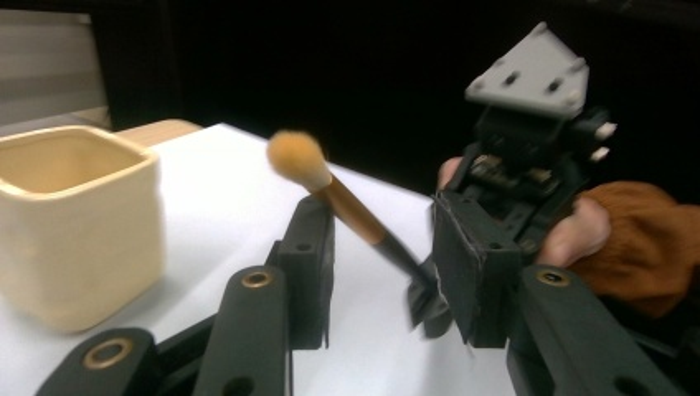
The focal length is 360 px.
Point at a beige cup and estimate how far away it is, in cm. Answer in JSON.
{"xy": [81, 225], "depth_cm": 20.3}
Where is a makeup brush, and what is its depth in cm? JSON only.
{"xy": [294, 155], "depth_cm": 7.9}
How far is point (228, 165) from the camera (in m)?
0.49
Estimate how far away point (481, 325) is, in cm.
7.7
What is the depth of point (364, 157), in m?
1.03
